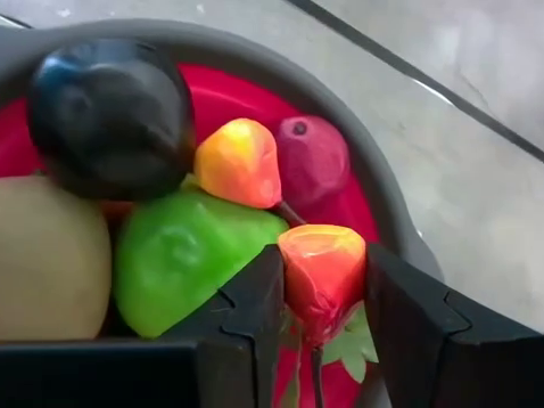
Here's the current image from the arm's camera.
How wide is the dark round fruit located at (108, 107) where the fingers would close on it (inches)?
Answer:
2.0
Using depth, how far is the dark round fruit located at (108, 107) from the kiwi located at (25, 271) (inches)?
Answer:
2.3
